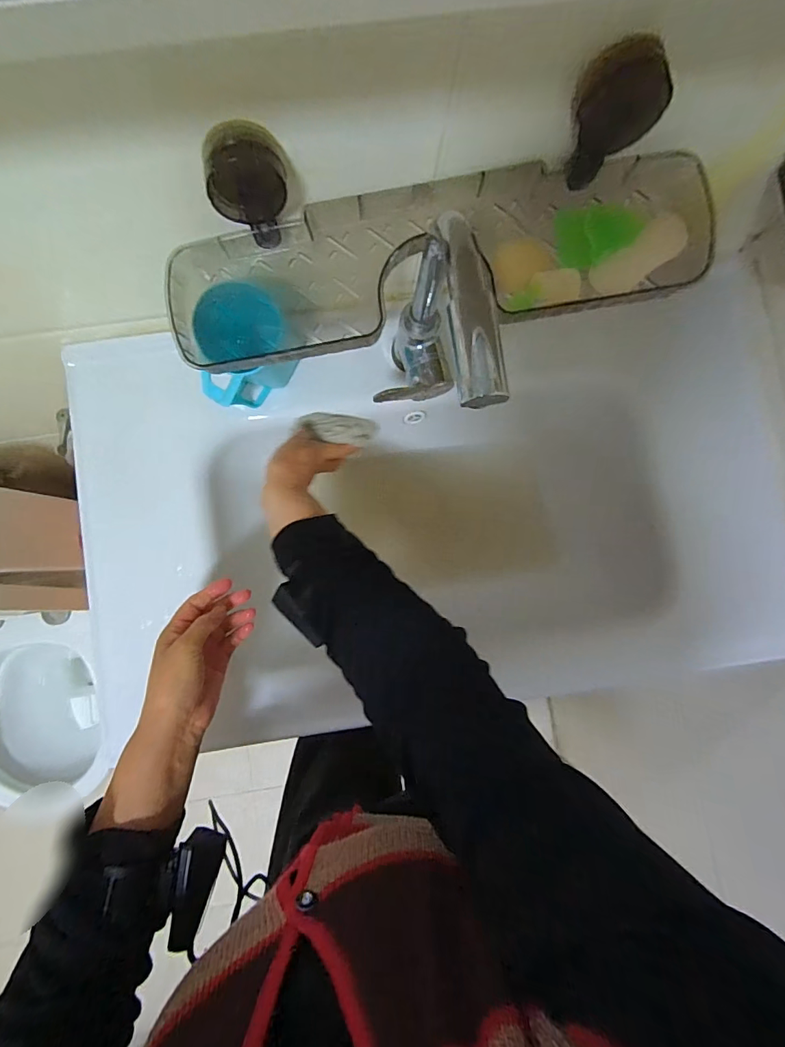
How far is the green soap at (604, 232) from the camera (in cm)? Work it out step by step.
Endpoints: (554, 230), (642, 230)
Actual size ≈ 7.3 cm
Apparent size = 642 - 554 = 88 px
Focal length ≈ 440 px
Depth = focal length × actual size / apparent size = 440 × 7.3 / 88 = 36.5 cm
